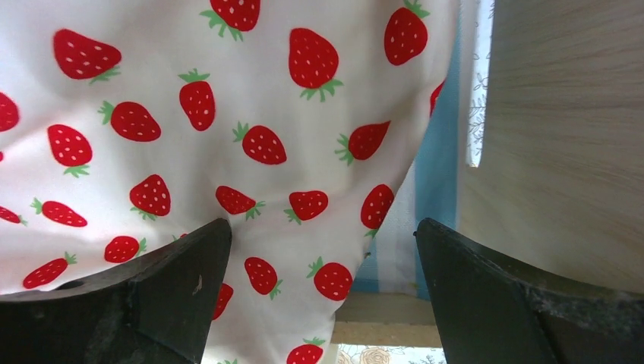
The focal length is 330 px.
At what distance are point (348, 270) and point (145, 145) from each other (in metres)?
0.093

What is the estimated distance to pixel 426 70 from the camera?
110 millimetres

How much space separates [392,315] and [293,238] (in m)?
0.067

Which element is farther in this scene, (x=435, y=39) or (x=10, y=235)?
(x=10, y=235)

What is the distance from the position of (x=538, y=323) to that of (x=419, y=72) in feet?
0.264

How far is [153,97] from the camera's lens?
0.387ft

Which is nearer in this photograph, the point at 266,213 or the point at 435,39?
the point at 435,39

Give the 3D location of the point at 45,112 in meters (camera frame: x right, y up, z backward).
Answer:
(-0.102, 0.027, -0.119)

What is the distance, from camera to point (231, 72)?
112 millimetres

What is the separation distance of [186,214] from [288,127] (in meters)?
0.056

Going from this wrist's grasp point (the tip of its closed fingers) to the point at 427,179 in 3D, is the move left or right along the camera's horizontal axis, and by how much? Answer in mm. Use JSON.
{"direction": "right", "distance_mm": 48}

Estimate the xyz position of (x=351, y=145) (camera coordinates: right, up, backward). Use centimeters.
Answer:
(0.9, 1.5, -11.8)

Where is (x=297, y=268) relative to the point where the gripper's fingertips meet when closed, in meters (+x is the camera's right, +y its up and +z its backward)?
(-0.011, -0.016, 0.016)

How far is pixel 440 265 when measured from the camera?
0.388 ft

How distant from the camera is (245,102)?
116mm

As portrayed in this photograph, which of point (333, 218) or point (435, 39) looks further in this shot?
point (333, 218)

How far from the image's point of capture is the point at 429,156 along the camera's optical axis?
0.149 meters

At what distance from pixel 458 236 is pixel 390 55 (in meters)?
0.066

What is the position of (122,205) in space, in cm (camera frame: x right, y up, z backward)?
(-8.3, -0.8, -13.3)

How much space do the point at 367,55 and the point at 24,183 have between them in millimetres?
143

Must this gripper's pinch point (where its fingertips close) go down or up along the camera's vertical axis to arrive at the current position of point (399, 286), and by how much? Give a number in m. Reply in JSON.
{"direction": "down", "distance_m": 0.034}

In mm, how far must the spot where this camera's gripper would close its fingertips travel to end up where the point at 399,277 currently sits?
52

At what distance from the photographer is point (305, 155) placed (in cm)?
12.0

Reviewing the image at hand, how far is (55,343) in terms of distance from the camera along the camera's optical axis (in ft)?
0.183

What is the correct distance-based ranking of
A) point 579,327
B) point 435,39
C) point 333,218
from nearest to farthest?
1. point 579,327
2. point 435,39
3. point 333,218

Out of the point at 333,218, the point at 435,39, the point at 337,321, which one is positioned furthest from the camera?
the point at 337,321

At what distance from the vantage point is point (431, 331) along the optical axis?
152 mm
